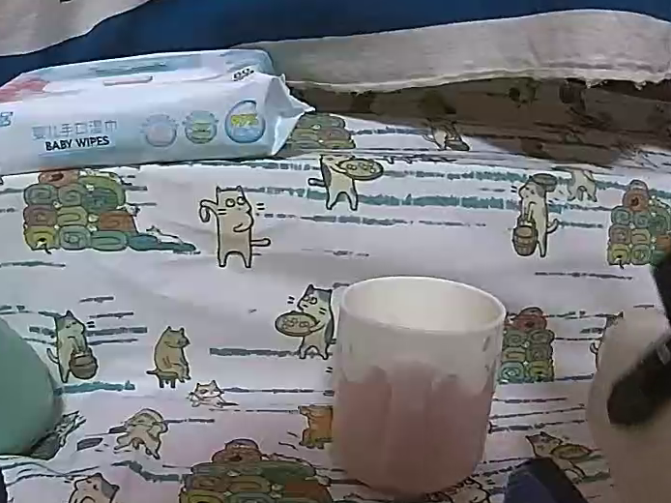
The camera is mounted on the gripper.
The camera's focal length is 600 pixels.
If the wipes pack near <182, 104> tows the beige square cup near <418, 344> behind it, which way is the pair heading in the image, left or right?
left
If the arm was aimed at the wipes pack near <182, 104> but stopped at the beige square cup near <418, 344>, on which side of its target did it miss, right or left?
right
If you crop this photo a little at a time from the bottom edge, which of the beige square cup near <418, 344> or the wipes pack near <182, 104> gets cut off first?
the beige square cup
